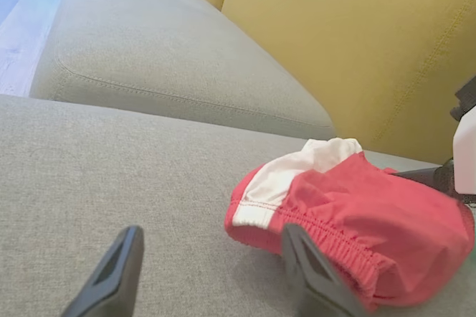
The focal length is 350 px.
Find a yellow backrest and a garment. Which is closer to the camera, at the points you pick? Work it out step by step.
Yellow backrest: pixel (383, 19), depth ≈ 68.8 cm
Garment: pixel (390, 228), depth ≈ 20.7 cm
Depths: 20.7 < 68.8
Closer to the camera: garment
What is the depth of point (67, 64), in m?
0.538
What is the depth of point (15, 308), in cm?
16.5
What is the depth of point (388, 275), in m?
0.206
